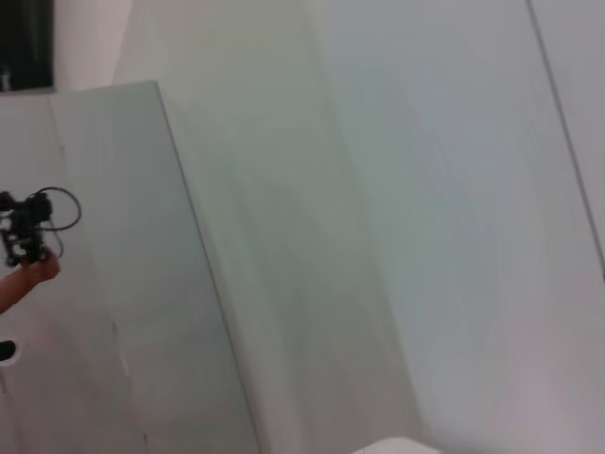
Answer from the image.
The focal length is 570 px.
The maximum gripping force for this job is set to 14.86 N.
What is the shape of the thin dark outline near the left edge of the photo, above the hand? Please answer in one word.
Loop
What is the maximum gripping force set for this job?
The maximum gripping force is set to 14.86 N.
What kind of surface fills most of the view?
Most of the view is filled by plain, pale grey and white panels or walls.
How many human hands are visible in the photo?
One hand
Is it the case that pixel (274, 336) is closer to the camera than the spot @ (25, 43)? Yes or no?
yes
